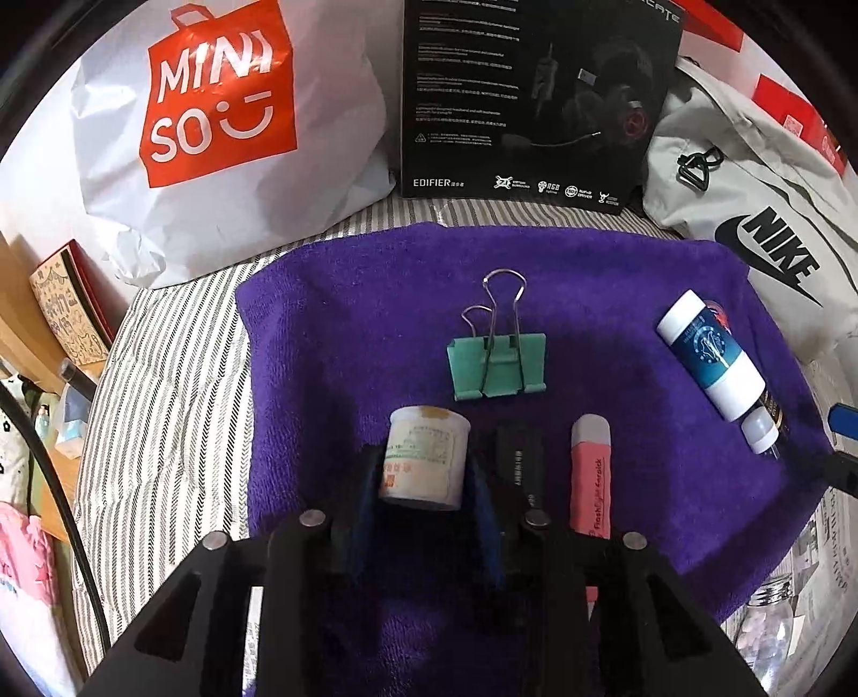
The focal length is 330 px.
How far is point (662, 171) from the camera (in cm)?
20.1
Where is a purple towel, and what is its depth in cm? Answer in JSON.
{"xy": [349, 323], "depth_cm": 14.7}
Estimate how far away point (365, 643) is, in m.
0.084
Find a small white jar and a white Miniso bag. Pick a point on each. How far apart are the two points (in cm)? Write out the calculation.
Small white jar: at (427, 441), depth ~ 10.3 cm
White Miniso bag: at (230, 126), depth ~ 9.9 cm
Gap in the image plane ~ 16.0 cm
Depth gap = 10.3 - 9.9 = 0.4 cm
Total distance = sqrt(gap in the image plane**2 + depth gap**2) = sqrt(16.0**2 + 0.4**2) = 16.0 cm
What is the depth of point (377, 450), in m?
0.110
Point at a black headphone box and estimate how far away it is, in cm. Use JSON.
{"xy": [529, 100], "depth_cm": 16.3}
